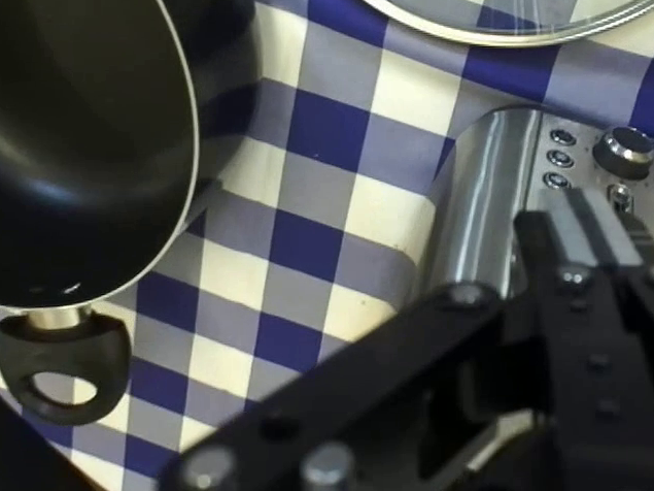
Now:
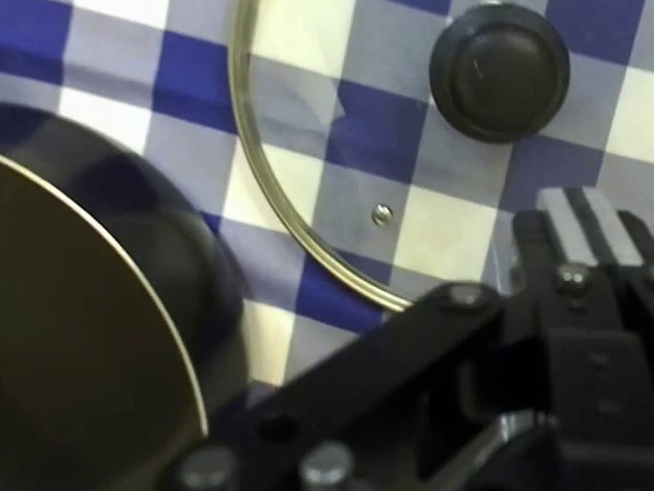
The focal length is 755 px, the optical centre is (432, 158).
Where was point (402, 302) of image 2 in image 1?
[409, 18]
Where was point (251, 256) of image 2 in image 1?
out of view
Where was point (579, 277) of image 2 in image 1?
on the gripper
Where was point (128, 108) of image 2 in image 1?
out of view
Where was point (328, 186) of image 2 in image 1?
out of view
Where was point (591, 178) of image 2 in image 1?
out of view
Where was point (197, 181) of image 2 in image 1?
out of view
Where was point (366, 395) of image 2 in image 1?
on the gripper
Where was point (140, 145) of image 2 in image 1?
out of view
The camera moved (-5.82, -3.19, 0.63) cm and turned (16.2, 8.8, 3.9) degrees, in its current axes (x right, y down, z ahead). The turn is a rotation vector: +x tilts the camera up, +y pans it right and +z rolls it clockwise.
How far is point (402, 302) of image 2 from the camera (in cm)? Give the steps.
Match in image 1: (409, 18)
Lens distortion: small
Without the rotation = (409, 18) rotated by (-16.2, -8.8, -3.9) degrees = (289, 239)
Shift in x = 289 - 402 = -113 px
Pixels from centre = 289 - 432 = -143 px
Depth = (focal length * move right - pixels from centre * move ahead) / shift = (755 * (-5.82) - (-143) * 0.63) / (-113) = (-4394.1 - (-90.09)) / (-113) = -4304.01 / (-113) = 38.1 cm
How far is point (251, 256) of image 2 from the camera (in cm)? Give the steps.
Match in image 1: out of view, so can't triangulate
Depth: about 38.6 cm
